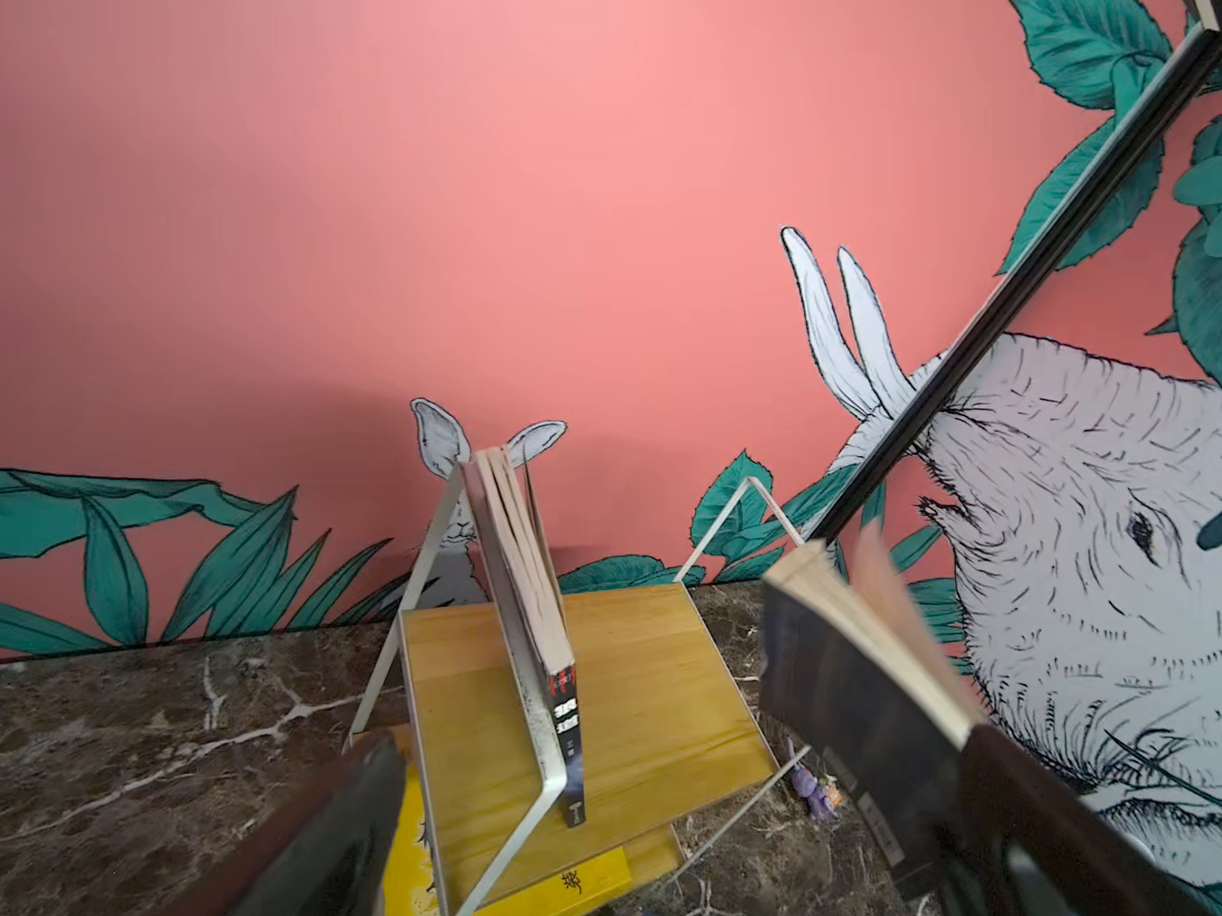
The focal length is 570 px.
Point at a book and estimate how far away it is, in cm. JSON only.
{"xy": [520, 571], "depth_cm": 28.5}
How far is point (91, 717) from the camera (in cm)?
47.7
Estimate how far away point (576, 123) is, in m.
0.448
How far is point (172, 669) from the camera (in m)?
0.528
